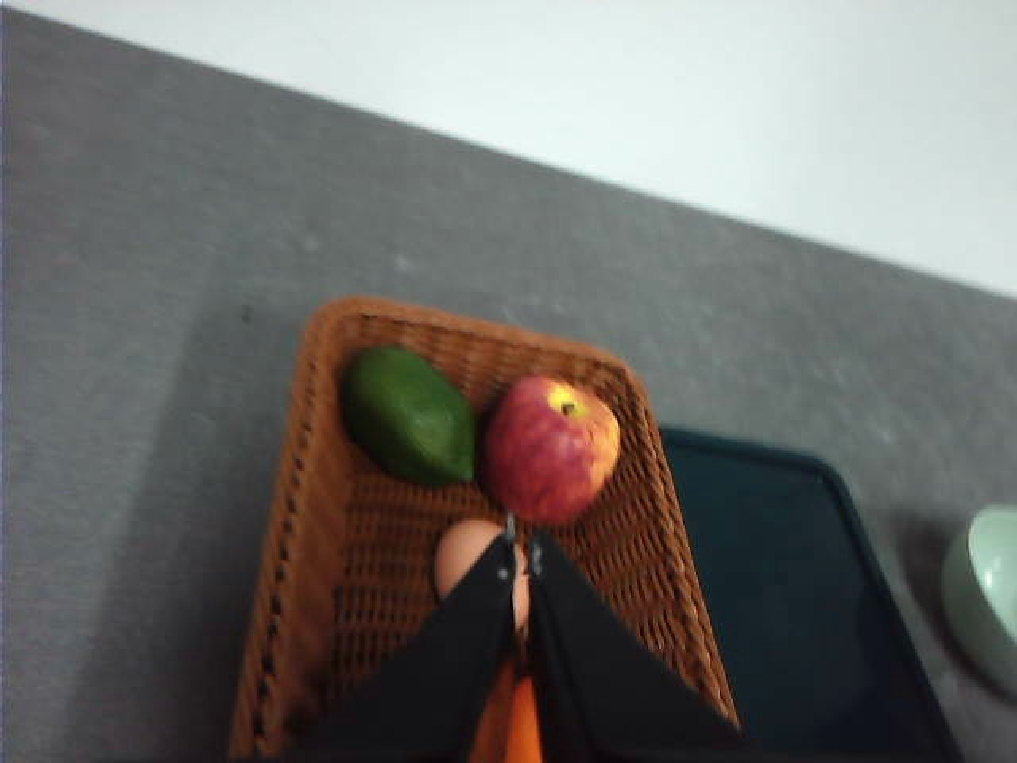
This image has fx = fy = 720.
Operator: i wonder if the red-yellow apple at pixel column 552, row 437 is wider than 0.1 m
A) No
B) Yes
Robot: A
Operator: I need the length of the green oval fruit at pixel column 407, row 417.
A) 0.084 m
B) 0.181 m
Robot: A
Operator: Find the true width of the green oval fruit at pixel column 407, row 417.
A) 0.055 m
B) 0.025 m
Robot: A
